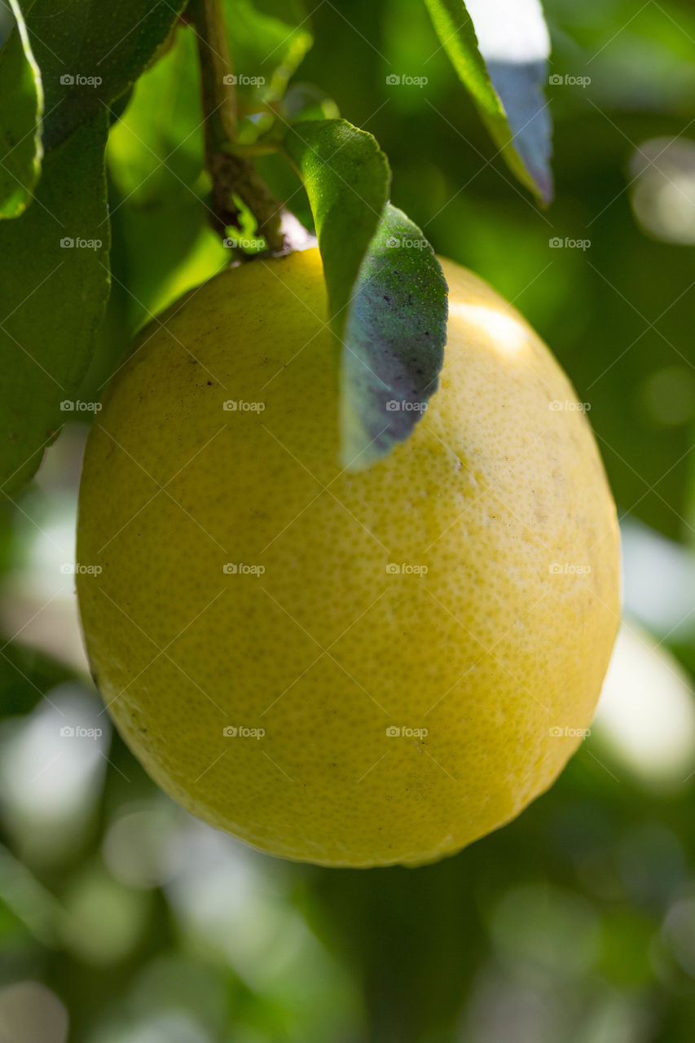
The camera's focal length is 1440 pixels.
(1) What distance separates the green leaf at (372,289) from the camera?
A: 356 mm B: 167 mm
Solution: B
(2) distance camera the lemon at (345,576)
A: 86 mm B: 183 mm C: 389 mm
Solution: B
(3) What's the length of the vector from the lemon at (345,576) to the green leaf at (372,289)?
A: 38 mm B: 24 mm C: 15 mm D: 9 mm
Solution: A
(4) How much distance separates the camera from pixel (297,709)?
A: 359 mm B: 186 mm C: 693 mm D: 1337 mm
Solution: B
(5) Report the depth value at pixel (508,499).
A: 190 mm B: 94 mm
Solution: A
